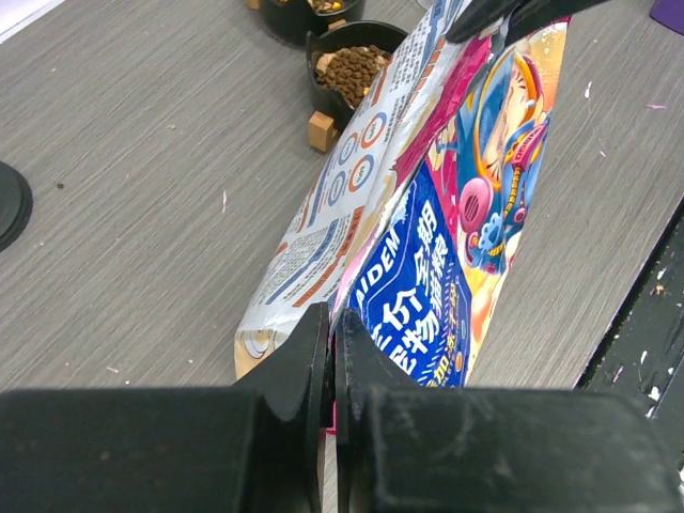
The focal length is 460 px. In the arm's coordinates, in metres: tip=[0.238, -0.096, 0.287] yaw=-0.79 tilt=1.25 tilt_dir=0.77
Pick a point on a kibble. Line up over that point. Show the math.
Kibble: pixel (347, 68)
Where the gripper would land: (323, 395)
Offset right in the picture ≈ 0.023 m
Offset up in the picture ≈ 0.330 m
Picture right, in the arm's axes = (cos(yaw), sin(yaw)) = (cos(-0.79), sin(-0.79)) = (0.704, -0.710)
Picture up, in the arm's axes = (-sin(yaw), cos(yaw)) = (0.710, 0.704)
Move = offset right × picture right + offset up × picture up = 0.023 × (0.704, -0.710) + 0.330 × (0.710, 0.704) = (0.250, 0.216) m
Target = tip + move = (0.238, -0.096) + (0.250, 0.216) = (0.488, 0.120) m
Distance to move = √(0.250² + 0.216²) = 0.330 m
Lined up already (within 0.02 m)? 0.330 ≥ 0.02, so no
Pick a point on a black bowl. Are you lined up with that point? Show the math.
Black bowl: pixel (360, 32)
Where the gripper would land: (323, 395)
Offset right in the picture ≈ 0.038 m
Offset up in the picture ≈ 0.376 m
Picture right, in the arm's axes = (cos(yaw), sin(yaw)) = (cos(-0.79), sin(-0.79)) = (0.704, -0.710)
Picture up, in the arm's axes = (-sin(yaw), cos(yaw)) = (0.710, 0.704)
Move = offset right × picture right + offset up × picture up = 0.038 × (0.704, -0.710) + 0.376 × (0.710, 0.704) = (0.294, 0.238) m
Target = tip + move = (0.238, -0.096) + (0.294, 0.238) = (0.532, 0.142) m
Distance to move = √(0.294² + 0.238²) = 0.378 m
Lined up (within 0.02 m)? 0.378 ≥ 0.02, so no
